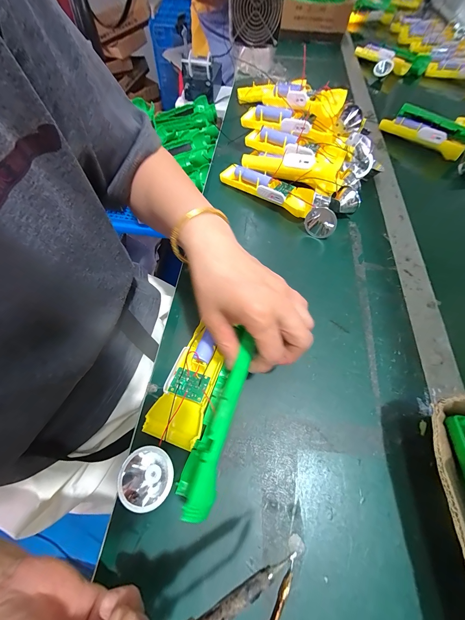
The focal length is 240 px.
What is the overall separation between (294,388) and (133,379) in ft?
0.696

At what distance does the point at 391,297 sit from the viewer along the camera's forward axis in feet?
1.060

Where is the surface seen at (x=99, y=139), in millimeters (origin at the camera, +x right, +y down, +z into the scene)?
(-120, -154, 220)

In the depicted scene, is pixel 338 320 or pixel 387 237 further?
pixel 387 237

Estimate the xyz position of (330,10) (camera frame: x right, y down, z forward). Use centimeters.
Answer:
(28.1, -86.0, 69.9)

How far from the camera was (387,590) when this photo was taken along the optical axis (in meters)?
0.191

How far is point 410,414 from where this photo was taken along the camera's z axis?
253 millimetres

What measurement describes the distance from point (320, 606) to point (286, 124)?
0.566 metres

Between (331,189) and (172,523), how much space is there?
43.5 cm

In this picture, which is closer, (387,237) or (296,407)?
(296,407)

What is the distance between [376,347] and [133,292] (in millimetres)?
329

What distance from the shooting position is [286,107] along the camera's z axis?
0.398 meters

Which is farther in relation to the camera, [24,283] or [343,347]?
[343,347]

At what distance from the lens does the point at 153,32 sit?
141.9 cm

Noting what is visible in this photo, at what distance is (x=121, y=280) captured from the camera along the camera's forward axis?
29.0 cm

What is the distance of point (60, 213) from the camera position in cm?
20.0

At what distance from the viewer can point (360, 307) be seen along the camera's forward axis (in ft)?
1.023

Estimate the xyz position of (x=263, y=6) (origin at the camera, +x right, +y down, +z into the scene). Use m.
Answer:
(0.070, -0.685, 0.549)

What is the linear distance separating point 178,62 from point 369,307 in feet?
5.682

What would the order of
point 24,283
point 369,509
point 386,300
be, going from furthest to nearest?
point 386,300
point 369,509
point 24,283

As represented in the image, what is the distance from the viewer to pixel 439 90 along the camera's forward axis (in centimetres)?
70.7

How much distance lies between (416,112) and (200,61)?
0.729 metres

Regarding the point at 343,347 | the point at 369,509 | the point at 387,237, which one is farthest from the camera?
the point at 387,237
